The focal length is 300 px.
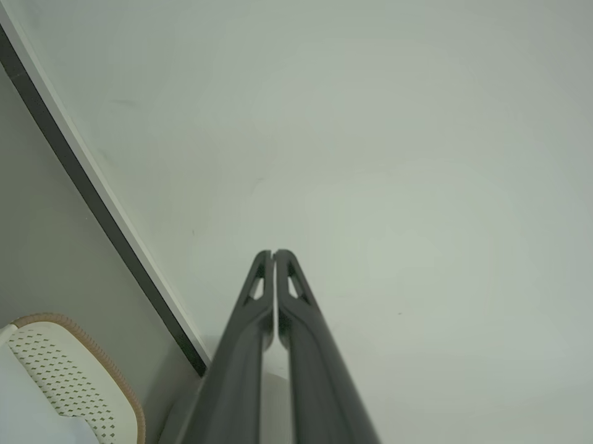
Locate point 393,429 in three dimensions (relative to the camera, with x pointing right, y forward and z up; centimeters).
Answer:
(31.8, 96.5, -67.8)

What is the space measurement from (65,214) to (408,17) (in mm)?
682

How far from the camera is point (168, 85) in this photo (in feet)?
1.636

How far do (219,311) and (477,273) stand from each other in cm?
59.9

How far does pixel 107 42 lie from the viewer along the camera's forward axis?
46.7cm

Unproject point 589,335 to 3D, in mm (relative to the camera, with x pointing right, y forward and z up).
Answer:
(706, 742, -274)

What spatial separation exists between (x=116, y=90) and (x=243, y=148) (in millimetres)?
242

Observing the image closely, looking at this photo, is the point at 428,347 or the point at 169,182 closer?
the point at 169,182

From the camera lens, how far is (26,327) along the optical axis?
0.330 meters

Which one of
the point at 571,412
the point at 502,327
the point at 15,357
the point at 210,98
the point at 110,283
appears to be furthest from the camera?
the point at 571,412

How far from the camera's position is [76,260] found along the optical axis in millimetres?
544

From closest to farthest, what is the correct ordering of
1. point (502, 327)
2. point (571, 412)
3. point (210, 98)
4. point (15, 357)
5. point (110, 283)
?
1. point (15, 357)
2. point (210, 98)
3. point (110, 283)
4. point (502, 327)
5. point (571, 412)

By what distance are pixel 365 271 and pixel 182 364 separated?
57.3 cm

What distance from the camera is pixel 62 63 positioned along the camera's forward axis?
1.569 feet

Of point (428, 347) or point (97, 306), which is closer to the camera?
point (97, 306)

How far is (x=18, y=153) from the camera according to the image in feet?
1.551

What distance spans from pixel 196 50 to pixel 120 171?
0.275 meters

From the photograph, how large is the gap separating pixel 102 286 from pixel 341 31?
0.649 m

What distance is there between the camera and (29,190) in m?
0.479

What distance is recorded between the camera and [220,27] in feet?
1.514

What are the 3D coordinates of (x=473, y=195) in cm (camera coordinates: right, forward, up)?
(32.7, 58.7, 4.8)

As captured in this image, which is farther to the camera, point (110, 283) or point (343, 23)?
point (110, 283)

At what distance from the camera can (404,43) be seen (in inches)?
18.69
